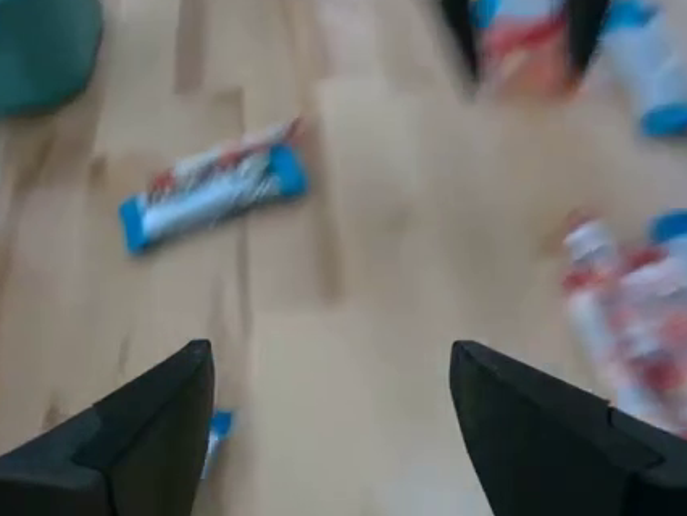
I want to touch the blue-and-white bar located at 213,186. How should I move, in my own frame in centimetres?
4.7 cm left, 0.6 cm up, 16.4 cm forward
